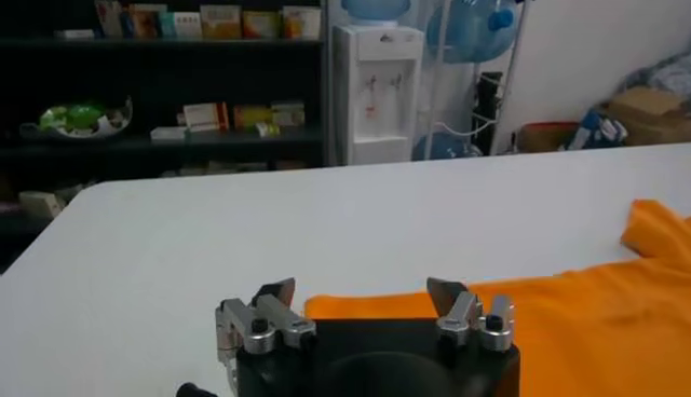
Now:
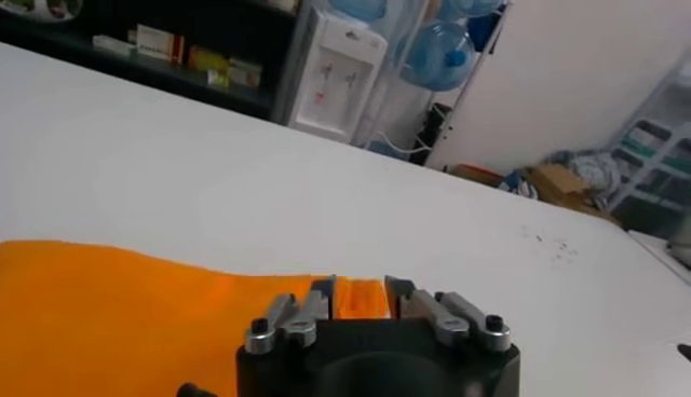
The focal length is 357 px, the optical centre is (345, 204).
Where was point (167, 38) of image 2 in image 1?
[211, 108]
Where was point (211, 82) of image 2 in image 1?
[263, 135]
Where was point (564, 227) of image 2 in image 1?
out of view
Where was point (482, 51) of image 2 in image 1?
[524, 1]
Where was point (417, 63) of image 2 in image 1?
[454, 40]
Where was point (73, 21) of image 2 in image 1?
[129, 125]
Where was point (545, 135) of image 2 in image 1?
[611, 62]
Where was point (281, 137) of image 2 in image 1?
[410, 174]
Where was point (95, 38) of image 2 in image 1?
[152, 132]
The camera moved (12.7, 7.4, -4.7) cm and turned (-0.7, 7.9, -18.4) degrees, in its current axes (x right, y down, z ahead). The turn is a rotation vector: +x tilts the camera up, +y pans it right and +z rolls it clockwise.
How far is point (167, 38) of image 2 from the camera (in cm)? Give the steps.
In image 1: (211, 108)
Lens distortion: small
Corrected for the turn = (211, 108) rotated by (0.7, -7.9, 18.4) degrees = (193, 50)
Disparity in x = 193 - 167 = 26 px
Pixels from centre = 193 - 345 = -152 px
Depth = (focal length * move right - pixels from centre * move ahead) / disparity = (357 * 12.7 - (-152) * (-4.7)) / 26 = (4533.9 - 714.4) / 26 = 3819.5 / 26 = 146.9 cm
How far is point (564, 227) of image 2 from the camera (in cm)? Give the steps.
In image 1: out of view, so can't triangulate
Depth by eye ≈ 66.7 cm
